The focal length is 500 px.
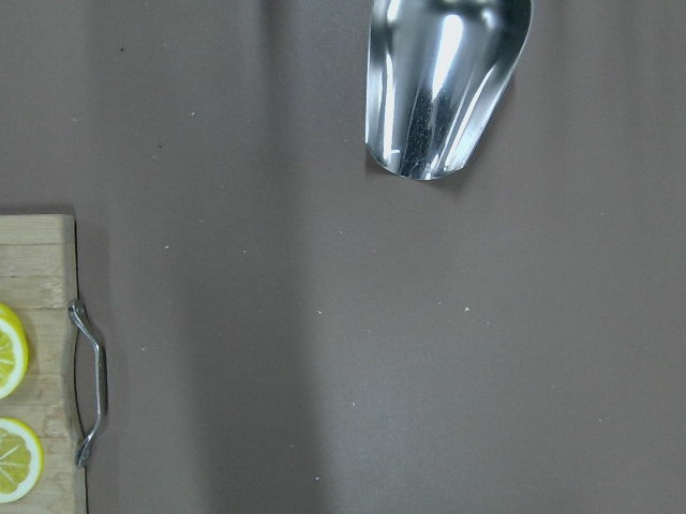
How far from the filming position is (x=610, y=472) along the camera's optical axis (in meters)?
0.346

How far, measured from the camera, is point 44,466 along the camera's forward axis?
34.4cm

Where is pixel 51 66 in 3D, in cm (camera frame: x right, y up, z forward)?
(-20.9, 13.5, 35.3)

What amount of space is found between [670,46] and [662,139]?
0.064 m

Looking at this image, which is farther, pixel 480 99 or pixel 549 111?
pixel 549 111

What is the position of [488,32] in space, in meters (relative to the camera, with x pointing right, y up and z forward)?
(0.091, 0.141, 0.313)

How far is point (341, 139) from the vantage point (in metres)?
0.347

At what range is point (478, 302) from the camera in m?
0.346

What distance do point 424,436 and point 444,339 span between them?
7.0cm

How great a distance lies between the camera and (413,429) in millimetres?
351

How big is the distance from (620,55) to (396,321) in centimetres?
23.9

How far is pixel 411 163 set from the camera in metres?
0.334

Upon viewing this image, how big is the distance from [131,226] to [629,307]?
1.163ft

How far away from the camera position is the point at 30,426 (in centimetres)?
34.2

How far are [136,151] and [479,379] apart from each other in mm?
291

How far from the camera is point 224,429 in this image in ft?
1.168

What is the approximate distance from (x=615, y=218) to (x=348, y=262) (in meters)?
0.186

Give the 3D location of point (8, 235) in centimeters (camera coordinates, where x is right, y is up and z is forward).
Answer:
(-23.2, 1.4, 34.1)

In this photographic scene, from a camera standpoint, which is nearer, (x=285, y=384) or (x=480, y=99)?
(x=480, y=99)

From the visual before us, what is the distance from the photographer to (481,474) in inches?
13.77
